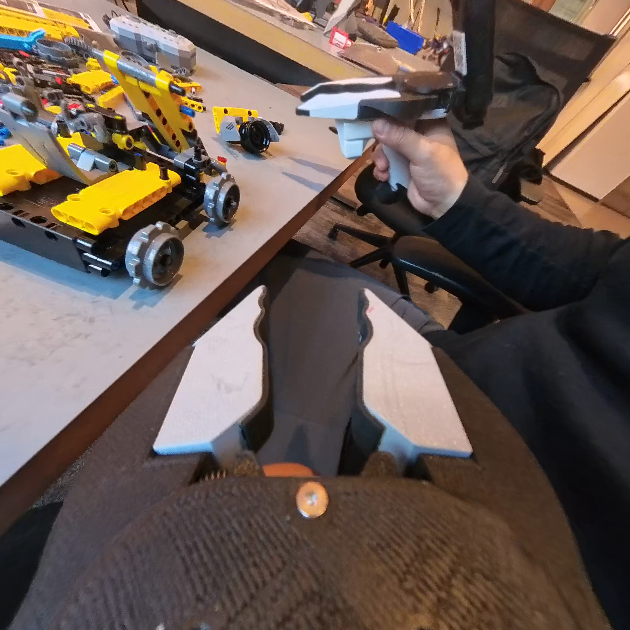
Find how much deeper the spot at pixel <609, 54> is than the grey table at <68, 341> in this image.

4413 mm

Find how much deeper the spot at pixel <571, 163> is than the office chair at <426, 265> in this image.

3966 mm

Find how much deeper the spot at pixel <498, 204> is than the spot at pixel <70, 296> in this image.

151 mm

Find how much deeper the spot at pixel <388, 157> is than the spot at pixel <126, 350> in this image.

176 mm

In the actual world, the grey table at <68, 341> is how far from the office chair at <426, 265>?

373 mm

how far the spot at pixel <498, 204> from the spot at pixel <388, 157>

136 mm

Depth to the spot at pixel <575, 176>, please.

4404 mm

distance the spot at pixel <571, 163> and the spot at pixel <70, 296>

6519 mm

